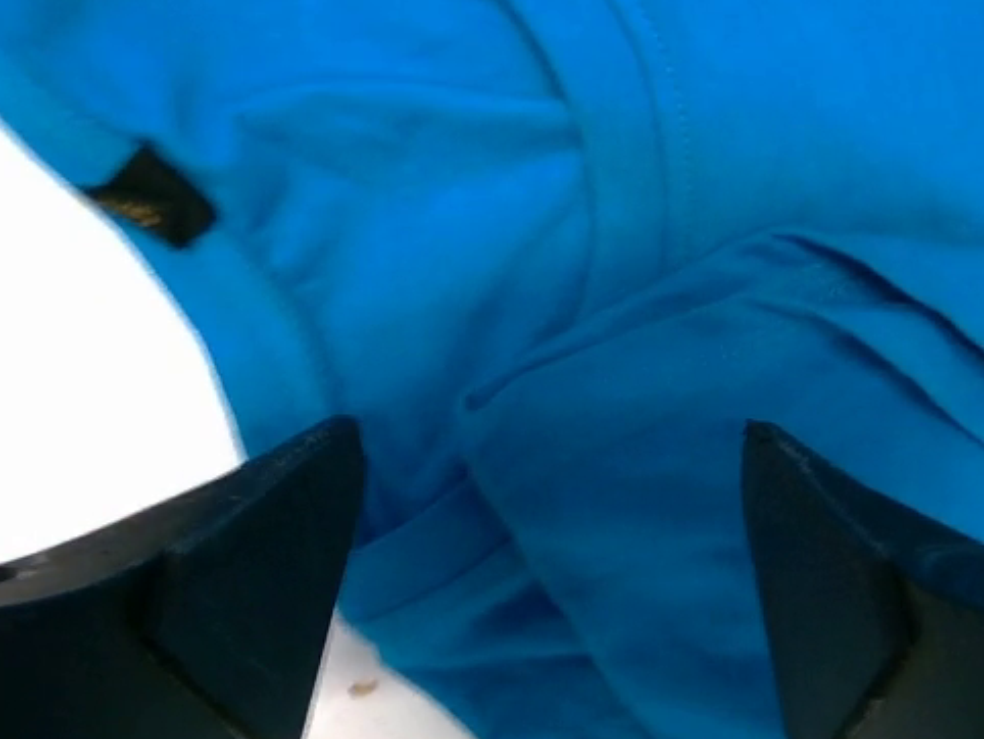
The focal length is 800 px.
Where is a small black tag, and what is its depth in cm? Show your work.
Position in the image: (150, 192)
Edge pixels: (134, 223), (180, 174)
Span in pixels = √((180 - 134)² + (223 - 174)²) = 67 px
Physical span ≈ 1.2 cm
Depth = focal length × physical span / span in pixels = 800 × 1.2 / 67 = 14.3 cm
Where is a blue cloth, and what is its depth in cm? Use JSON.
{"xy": [599, 158], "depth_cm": 15.2}
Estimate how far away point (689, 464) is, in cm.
16.6
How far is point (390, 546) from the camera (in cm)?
16.6
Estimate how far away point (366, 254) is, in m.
0.159
